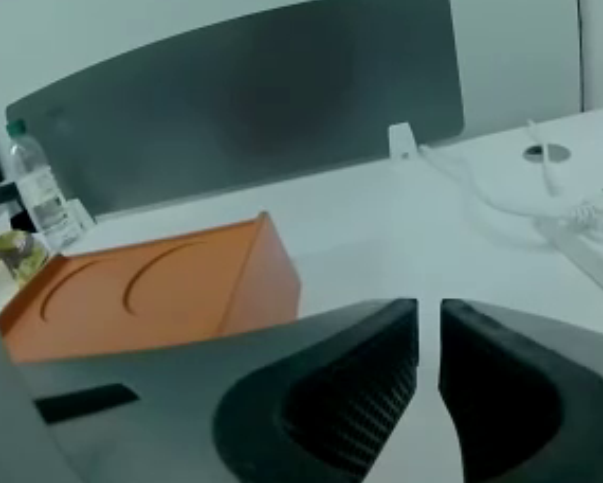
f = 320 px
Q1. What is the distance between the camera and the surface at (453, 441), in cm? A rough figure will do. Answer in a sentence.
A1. The z-distance from the camera to the surface at (453, 441) is 16 centimetres.

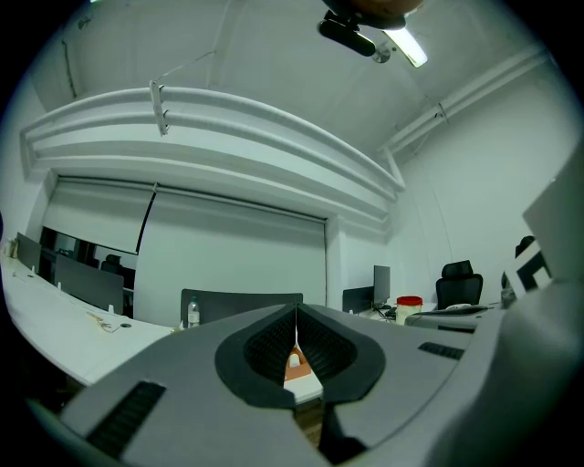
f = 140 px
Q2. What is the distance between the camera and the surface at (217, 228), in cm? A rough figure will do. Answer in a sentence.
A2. The z-distance from the camera to the surface at (217, 228) is 112 centimetres.

